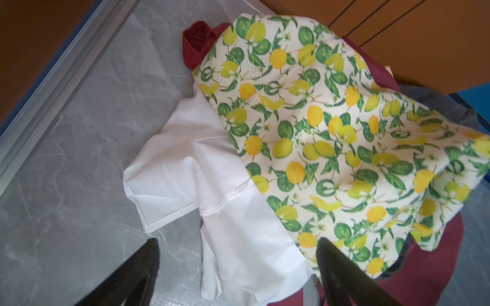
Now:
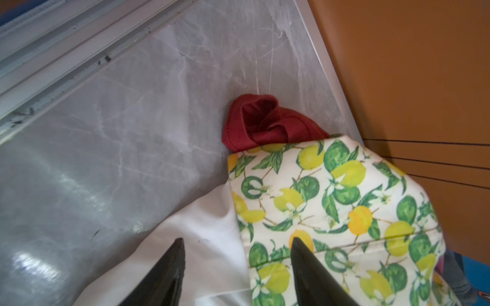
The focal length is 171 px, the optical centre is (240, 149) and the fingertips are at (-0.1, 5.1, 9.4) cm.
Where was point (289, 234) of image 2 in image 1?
[237, 89]
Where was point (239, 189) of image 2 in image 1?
[200, 80]
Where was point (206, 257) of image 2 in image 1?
[196, 130]
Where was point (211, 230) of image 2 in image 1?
[192, 110]
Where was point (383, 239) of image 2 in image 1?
[297, 61]
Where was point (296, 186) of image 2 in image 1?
[229, 58]
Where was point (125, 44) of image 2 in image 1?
[114, 33]
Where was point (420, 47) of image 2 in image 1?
out of view
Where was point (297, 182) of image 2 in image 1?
[229, 56]
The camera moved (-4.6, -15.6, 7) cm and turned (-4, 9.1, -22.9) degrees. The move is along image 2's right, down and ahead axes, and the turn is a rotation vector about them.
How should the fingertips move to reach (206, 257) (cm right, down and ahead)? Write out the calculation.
Same point in image 1: (196, 130)
Lens distortion: small
With the camera's turn undone = (196, 130) rotated by (4, -9.1, 22.9) degrees = (180, 94)
Shift in y = 94 - 257 = -163 px
Pixels from centre = 94 - 149 = -55 px
Depth = (focal length * move down - pixels from centre * move ahead) / shift = (171 * (-15.6) - (-55) * 7) / (-163) = (-2667.6 - (-385)) / (-163) = -2282.6 / (-163) = 14.0 cm
Right of the camera ~ -2.8 cm
Down from the camera ~ 8.2 cm
Offset = (right, down, depth) - fingertips = (-2.8, 8.2, 14.0) - (-0.1, 5.1, 9.4) = (-2.7, 3.1, 4.6) cm
Would closing now pinch that exact spot? no
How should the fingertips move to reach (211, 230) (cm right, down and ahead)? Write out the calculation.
Same point in image 1: (192, 110)
Lens distortion: small
With the camera's turn undone = (192, 110) rotated by (4, -9.1, 22.9) degrees = (184, 73)
Shift in y = 73 - 230 = -157 px
Pixels from centre = 73 - 149 = -76 px
Depth = (focal length * move down - pixels from centre * move ahead) / shift = (171 * (-15.6) - (-76) * 7) / (-157) = (-2667.6 - (-532)) / (-157) = -2135.6 / (-157) = 13.6 cm
Right of the camera ~ -2.2 cm
Down from the camera ~ 6.0 cm
Offset = (right, down, depth) - fingertips = (-2.2, 6.0, 13.6) - (-0.1, 5.1, 9.4) = (-2.1, 0.9, 4.2) cm
Would closing now pinch that exact spot? no
